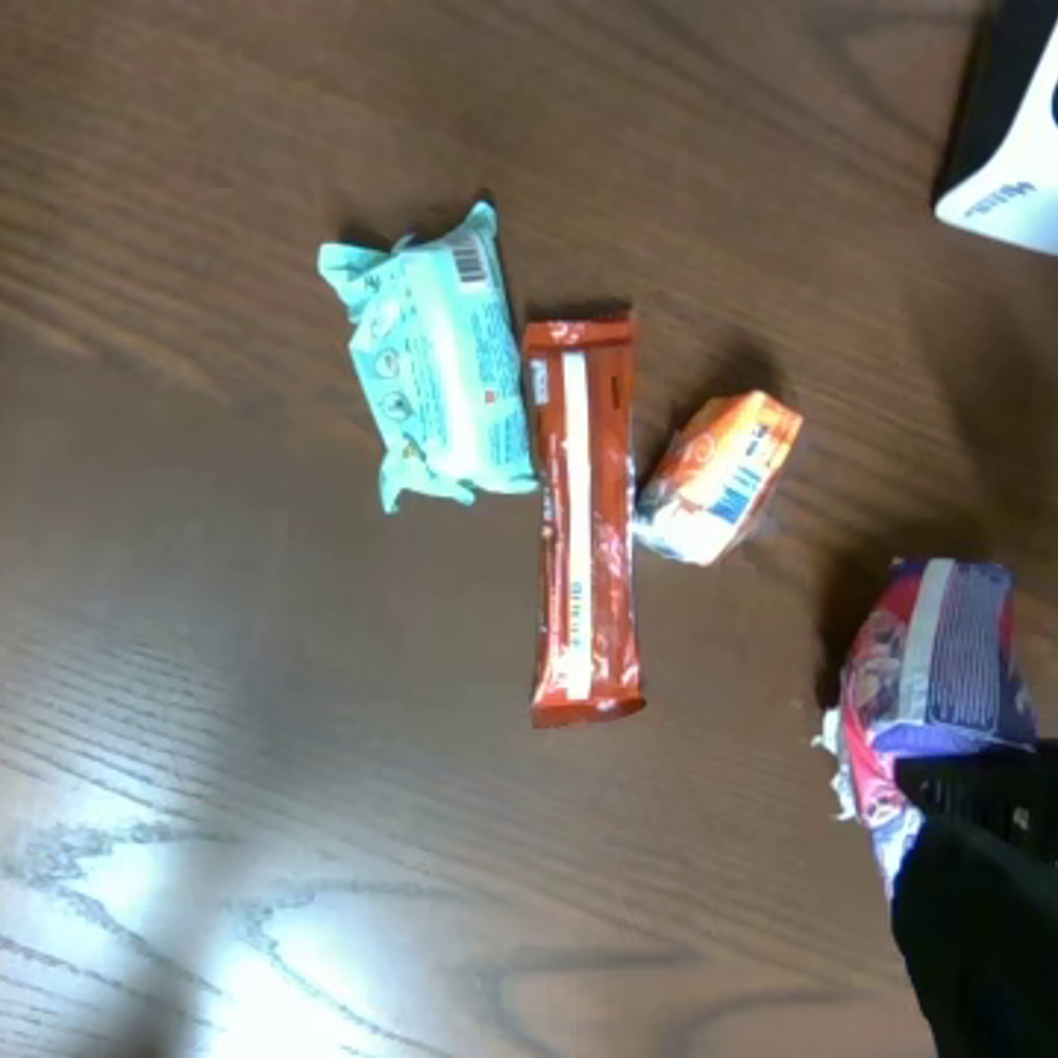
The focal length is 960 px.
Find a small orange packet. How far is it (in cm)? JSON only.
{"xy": [583, 354], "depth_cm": 41.2}
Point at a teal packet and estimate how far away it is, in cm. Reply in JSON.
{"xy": [424, 295], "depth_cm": 38.5}
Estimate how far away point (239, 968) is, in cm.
43.2
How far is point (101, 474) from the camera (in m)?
0.413
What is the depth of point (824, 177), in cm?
44.1
